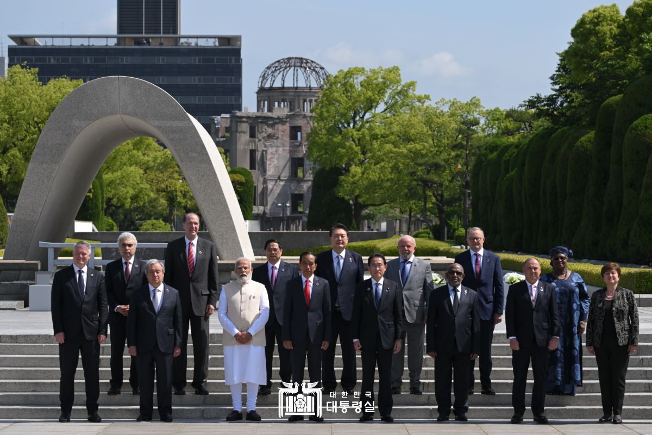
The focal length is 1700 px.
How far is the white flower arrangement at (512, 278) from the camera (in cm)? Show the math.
Opposite edges: (503, 278), (525, 278)
Physical size ≈ 32.6 cm
Size in pixels = 525 − 503 = 22 px
Depth = focal length × physical size / size in pixels = 1700 × 32.6 / 22 = 2519.1 cm
